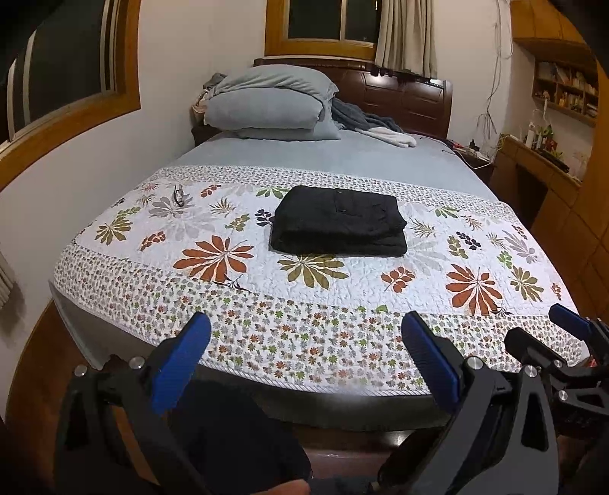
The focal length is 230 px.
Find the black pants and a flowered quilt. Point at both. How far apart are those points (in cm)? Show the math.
Black pants: at (338, 221), depth ≈ 52.7 cm
Flowered quilt: at (418, 266), depth ≈ 50.2 cm
Offset in the image plane ≈ 21.7 cm
Depth offset = 52.7 - 50.2 = 2.5 cm
Straight-line distance = √(offset in the image plane² + depth offset²) = √(21.7² + 2.5²) = 21.8 cm
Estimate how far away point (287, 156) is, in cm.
105.2
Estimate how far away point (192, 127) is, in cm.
178.7
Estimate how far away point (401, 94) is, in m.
1.589
